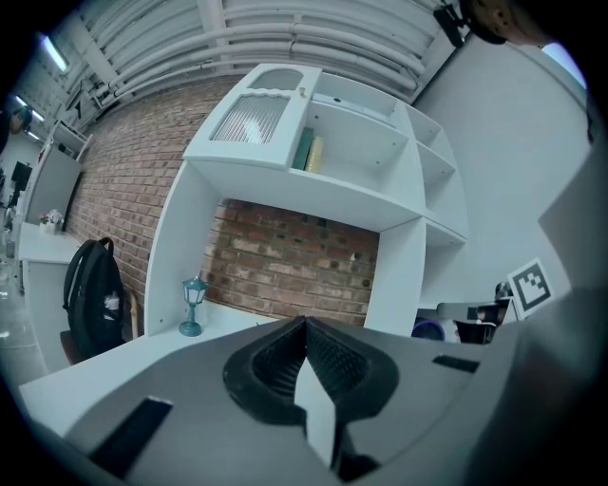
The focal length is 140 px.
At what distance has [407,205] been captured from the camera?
34.9cm

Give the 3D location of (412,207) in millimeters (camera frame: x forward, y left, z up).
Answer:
(351, -316, 109)

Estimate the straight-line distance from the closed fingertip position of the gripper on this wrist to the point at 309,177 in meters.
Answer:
0.31

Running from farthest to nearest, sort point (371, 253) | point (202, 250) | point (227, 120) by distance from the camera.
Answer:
point (371, 253)
point (202, 250)
point (227, 120)

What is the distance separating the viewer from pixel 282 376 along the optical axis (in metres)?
0.07

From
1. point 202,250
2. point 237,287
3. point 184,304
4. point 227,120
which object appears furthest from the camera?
point 237,287

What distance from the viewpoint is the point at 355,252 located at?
0.65m

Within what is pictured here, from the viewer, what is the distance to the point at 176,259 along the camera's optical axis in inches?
13.87

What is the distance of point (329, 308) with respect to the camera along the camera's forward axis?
609 mm

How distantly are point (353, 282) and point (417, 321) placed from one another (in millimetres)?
312

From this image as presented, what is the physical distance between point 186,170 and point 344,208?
49.4 centimetres

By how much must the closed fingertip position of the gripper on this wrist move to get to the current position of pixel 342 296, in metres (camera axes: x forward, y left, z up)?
(0.512, -0.168, -0.184)

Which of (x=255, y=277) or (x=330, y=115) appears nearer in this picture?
(x=330, y=115)

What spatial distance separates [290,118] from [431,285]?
0.83 m

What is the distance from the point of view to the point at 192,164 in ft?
1.07

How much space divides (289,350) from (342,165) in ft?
2.39

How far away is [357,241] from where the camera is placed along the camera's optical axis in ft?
2.16

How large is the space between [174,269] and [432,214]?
81.8 centimetres

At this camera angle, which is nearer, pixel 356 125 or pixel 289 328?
pixel 289 328

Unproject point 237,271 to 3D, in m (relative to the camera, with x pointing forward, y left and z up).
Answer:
(0.587, 0.286, -0.114)

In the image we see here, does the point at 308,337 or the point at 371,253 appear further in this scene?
the point at 371,253

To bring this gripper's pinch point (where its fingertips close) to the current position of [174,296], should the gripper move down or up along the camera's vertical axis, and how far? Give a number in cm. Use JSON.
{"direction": "down", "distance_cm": 11.4}

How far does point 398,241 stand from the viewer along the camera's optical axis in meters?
0.45

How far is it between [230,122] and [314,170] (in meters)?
0.31

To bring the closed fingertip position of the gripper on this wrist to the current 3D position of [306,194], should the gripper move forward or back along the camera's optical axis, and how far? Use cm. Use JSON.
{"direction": "forward", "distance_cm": 30.4}

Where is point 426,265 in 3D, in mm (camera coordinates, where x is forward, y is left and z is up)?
(559, -581, -98)

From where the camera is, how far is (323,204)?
1.511ft
